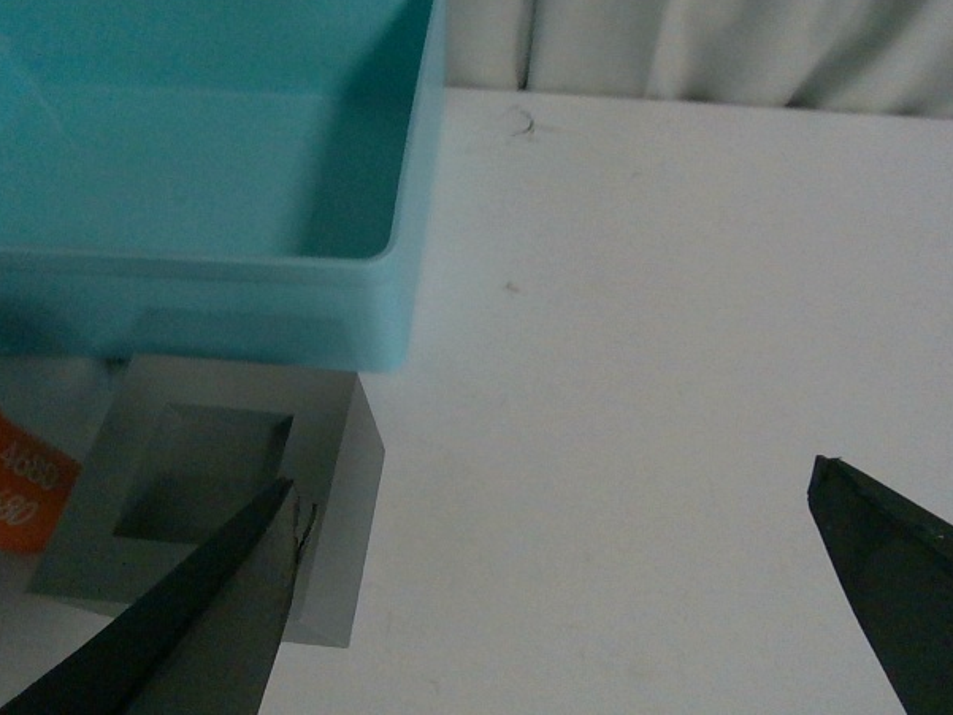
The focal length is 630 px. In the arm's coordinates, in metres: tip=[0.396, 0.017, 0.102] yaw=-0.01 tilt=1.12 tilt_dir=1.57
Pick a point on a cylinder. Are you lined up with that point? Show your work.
Cylinder: pixel (10, 479)
Going straight down, the gripper lands at: (494, 659)
Offset right in the picture ≈ -0.193 m
Offset up in the picture ≈ 0.053 m
Picture right, in the arm's axes = (cos(yaw), sin(yaw)) = (cos(-0.01), sin(-0.01)) = (1.000, -0.010)
Picture up, in the arm's axes = (-sin(yaw), cos(yaw)) = (0.010, 1.000)
Move = offset right × picture right + offset up × picture up = -0.193 × (1.000, -0.010) + 0.053 × (0.010, 1.000) = (-0.192, 0.055) m
New position = tip + move = (0.396, 0.017) + (-0.192, 0.055) = (0.204, 0.072) m
Distance to move = √((-0.192)² + 0.055²) = 0.200 m
Lined up (within 0.02 m)? 0.200 ≥ 0.02, so no
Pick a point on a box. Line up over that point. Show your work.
Box: pixel (206, 295)
Going straight down, the gripper lands at: (494, 659)
Offset right in the picture ≈ -0.123 m
Offset up in the picture ≈ 0.126 m
Picture right, in the arm's axes = (cos(yaw), sin(yaw)) = (cos(-0.01), sin(-0.01)) = (1.000, -0.010)
Picture up, in the arm's axes = (-sin(yaw), cos(yaw)) = (0.010, 1.000)
Move = offset right × picture right + offset up × picture up = -0.123 × (1.000, -0.010) + 0.126 × (0.010, 1.000) = (-0.122, 0.127) m
New position = tip + move = (0.396, 0.017) + (-0.122, 0.127) = (0.274, 0.144) m
Distance to move = √((-0.122)² + 0.127²) = 0.176 m
Lined up already (within 0.02 m)? 0.176 ≥ 0.02, so no
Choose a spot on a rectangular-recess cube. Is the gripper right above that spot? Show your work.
Rectangular-recess cube: pixel (206, 492)
Going straight down, the gripper lands at: (494, 659)
Offset right in the picture ≈ -0.107 m
Offset up in the picture ≈ 0.044 m
Picture right, in the arm's axes = (cos(yaw), sin(yaw)) = (cos(-0.01), sin(-0.01)) = (1.000, -0.010)
Picture up, in the arm's axes = (-sin(yaw), cos(yaw)) = (0.010, 1.000)
Move = offset right × picture right + offset up × picture up = -0.107 × (1.000, -0.010) + 0.044 × (0.010, 1.000) = (-0.107, 0.045) m
New position = tip + move = (0.396, 0.017) + (-0.107, 0.045) = (0.289, 0.062) m
Distance to move = √((-0.107)² + 0.045²) = 0.116 m
Lined up (within 0.02 m)? 0.116 ≥ 0.02, so no
